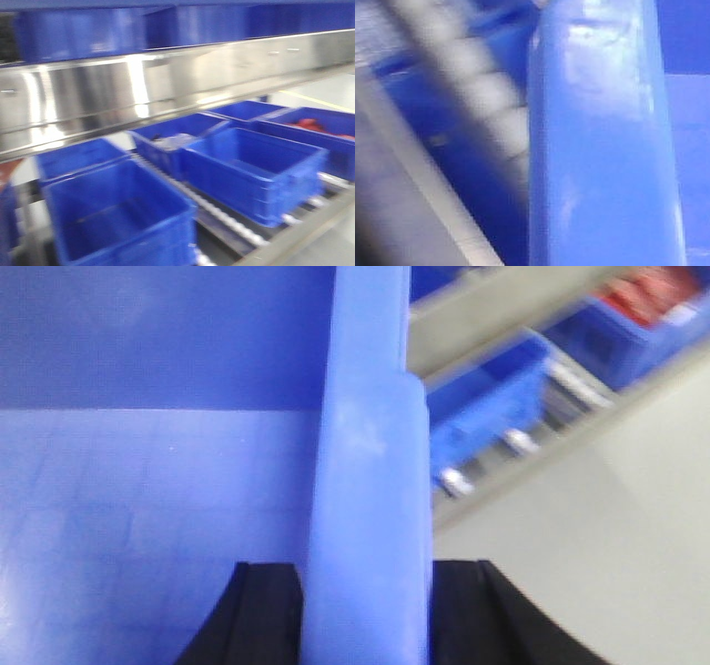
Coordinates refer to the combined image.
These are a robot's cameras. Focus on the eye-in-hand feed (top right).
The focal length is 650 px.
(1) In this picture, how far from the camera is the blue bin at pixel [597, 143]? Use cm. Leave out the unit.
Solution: 10.4
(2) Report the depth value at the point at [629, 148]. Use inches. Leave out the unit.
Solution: 4.0
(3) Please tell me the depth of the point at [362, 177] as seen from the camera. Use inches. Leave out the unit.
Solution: 16.9
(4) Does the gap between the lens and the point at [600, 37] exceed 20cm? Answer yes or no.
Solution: no
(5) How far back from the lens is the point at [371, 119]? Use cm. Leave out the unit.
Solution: 40.4
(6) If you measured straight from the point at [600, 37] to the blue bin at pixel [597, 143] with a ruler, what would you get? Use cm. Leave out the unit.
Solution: 2.2
